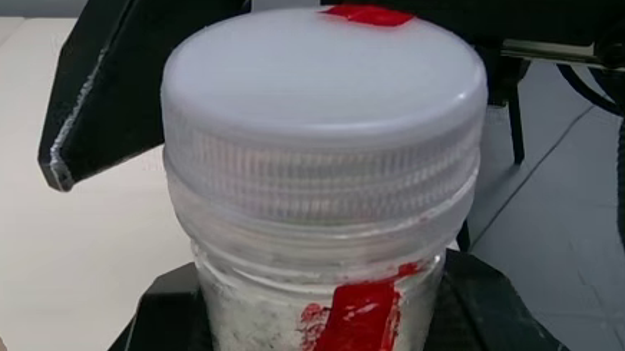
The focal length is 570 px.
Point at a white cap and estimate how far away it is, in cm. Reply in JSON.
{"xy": [321, 126], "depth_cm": 5.4}
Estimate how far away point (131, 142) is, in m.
0.08
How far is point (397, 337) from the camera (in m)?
0.07
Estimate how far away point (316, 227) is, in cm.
5.7
